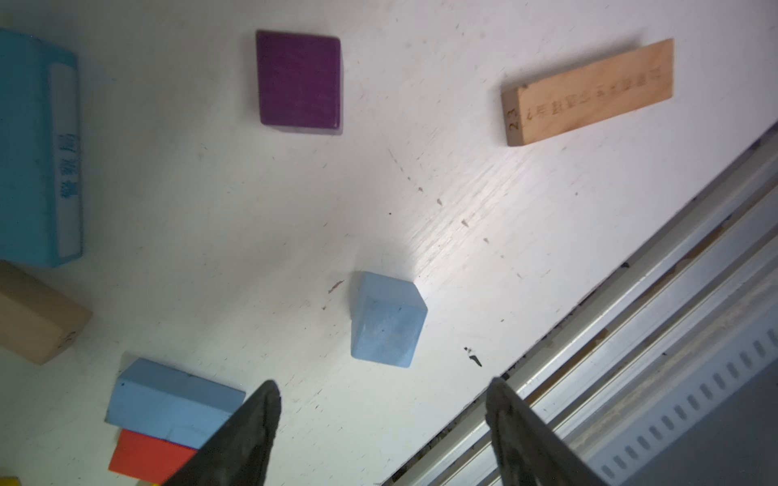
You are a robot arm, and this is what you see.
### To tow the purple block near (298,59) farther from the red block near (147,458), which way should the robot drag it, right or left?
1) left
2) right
2)

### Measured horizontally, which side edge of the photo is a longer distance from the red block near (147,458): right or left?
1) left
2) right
2)

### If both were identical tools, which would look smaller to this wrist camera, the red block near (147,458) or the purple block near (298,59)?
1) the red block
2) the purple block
1)

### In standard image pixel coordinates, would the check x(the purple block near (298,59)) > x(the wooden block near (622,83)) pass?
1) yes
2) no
2)

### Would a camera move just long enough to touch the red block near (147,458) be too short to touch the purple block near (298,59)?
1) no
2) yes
1)

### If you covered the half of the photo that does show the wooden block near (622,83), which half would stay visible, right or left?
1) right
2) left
2)

